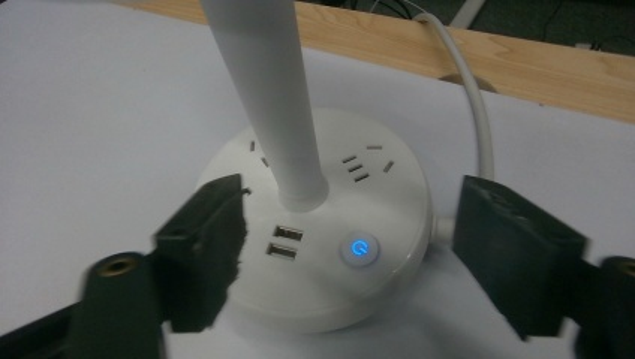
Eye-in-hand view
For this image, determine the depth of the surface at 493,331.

Looks like 14.0 cm.

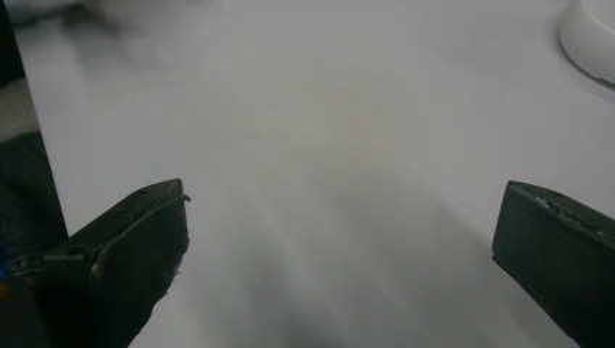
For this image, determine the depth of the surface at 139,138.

Looks like 20.7 cm.

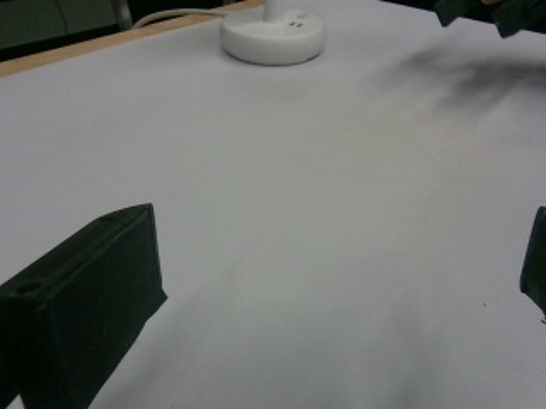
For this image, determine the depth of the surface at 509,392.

Looks like 14.1 cm.

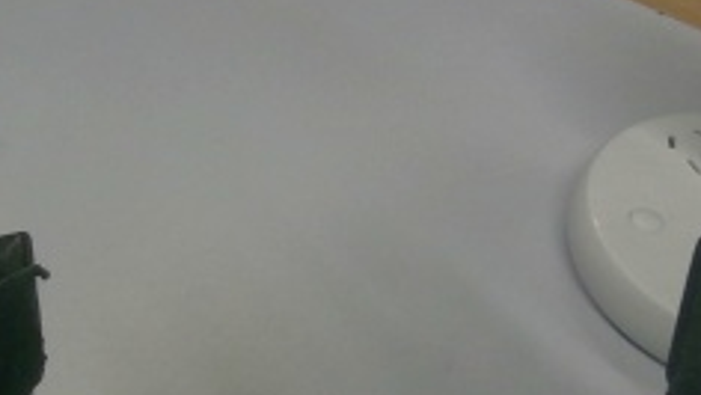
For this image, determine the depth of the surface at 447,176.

Looks like 29.6 cm.

